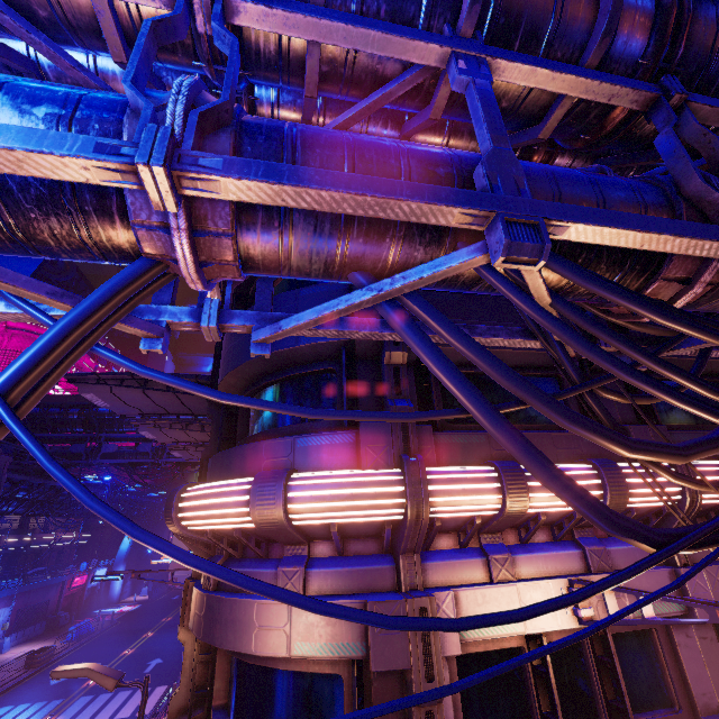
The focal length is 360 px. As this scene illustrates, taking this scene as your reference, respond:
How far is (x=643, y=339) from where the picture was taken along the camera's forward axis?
5105 millimetres

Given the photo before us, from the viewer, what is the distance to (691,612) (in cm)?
588

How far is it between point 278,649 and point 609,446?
4970 millimetres

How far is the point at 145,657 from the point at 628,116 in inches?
1581

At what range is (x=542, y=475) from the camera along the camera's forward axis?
298 centimetres

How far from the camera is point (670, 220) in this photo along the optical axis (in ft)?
10.00

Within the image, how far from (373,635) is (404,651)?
44cm

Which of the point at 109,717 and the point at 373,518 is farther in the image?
the point at 109,717

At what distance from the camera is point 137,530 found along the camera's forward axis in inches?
85.9

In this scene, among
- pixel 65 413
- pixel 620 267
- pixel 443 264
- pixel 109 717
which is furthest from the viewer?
pixel 65 413

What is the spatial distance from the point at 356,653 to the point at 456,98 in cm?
719

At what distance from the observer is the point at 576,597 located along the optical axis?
8.29 ft

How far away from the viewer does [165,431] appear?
1580 cm

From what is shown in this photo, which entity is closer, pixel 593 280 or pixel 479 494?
pixel 593 280

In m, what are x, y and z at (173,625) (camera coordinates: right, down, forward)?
(-18.97, 27.11, 36.69)

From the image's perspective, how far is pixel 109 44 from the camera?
3604 mm

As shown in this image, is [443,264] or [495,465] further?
[495,465]

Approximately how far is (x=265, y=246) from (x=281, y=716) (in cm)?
662

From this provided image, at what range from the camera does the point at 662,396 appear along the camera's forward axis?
120 inches

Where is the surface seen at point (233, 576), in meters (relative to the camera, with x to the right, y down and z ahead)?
(-0.77, 1.32, 2.18)

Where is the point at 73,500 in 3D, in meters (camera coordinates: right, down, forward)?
(-24.28, 11.97, 30.53)

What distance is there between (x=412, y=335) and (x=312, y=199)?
143 cm

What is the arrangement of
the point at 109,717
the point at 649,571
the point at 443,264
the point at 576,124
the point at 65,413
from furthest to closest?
the point at 65,413, the point at 109,717, the point at 649,571, the point at 576,124, the point at 443,264
